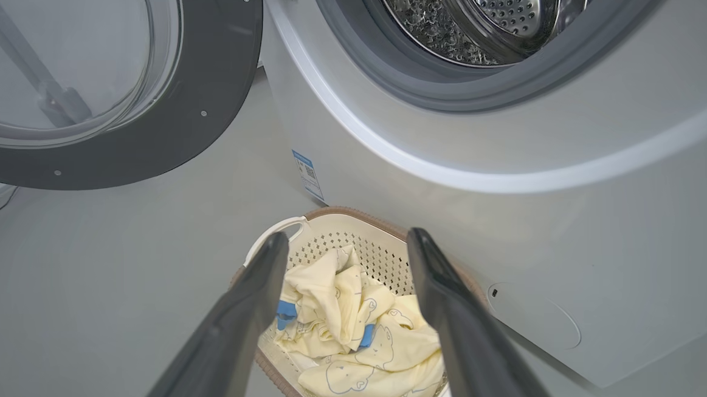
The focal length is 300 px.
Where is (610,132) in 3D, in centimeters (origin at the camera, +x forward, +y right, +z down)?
(20.8, 17.9, -4.6)

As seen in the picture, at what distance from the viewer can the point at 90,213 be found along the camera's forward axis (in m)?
0.748

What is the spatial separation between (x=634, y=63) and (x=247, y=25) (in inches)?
14.42

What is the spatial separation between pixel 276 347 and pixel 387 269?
0.618 feet

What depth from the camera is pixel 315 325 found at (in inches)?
16.39

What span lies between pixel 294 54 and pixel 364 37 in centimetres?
11.4

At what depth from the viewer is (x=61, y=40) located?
0.282 metres

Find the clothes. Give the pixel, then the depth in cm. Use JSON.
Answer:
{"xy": [349, 322], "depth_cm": 37.4}

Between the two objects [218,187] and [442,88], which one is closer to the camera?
[442,88]

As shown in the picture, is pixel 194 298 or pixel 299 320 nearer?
pixel 299 320

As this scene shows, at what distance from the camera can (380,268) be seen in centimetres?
45.7

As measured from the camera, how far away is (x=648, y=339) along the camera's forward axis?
0.260m

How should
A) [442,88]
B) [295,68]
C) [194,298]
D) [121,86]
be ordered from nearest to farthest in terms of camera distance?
[442,88] → [121,86] → [295,68] → [194,298]

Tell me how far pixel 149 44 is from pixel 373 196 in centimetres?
33.4

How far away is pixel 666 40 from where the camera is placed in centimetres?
16.2

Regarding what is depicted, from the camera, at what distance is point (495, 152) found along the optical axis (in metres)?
0.288

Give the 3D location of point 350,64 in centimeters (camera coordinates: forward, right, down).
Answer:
(35.8, -0.4, -16.0)

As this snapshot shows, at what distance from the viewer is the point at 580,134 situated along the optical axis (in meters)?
0.224
